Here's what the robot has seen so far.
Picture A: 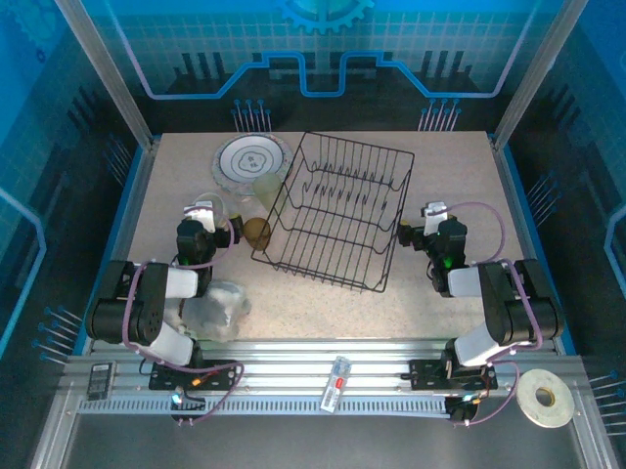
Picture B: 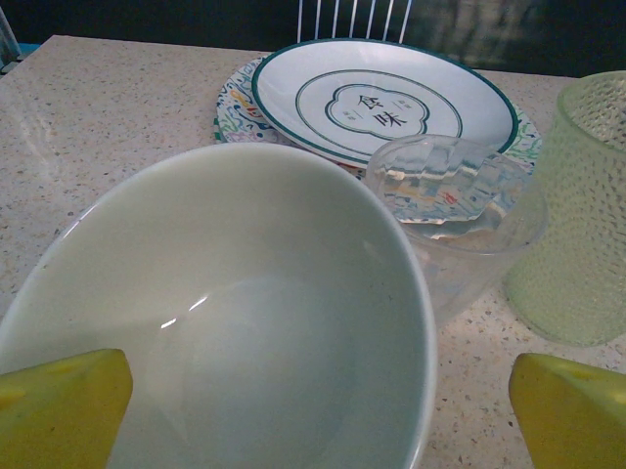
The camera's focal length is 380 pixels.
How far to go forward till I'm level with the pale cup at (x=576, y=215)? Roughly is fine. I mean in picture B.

3 in

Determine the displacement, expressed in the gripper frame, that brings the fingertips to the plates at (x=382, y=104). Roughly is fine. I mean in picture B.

Right by 2 in, up by 1 in and forward by 10 in

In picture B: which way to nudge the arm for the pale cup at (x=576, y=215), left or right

Right

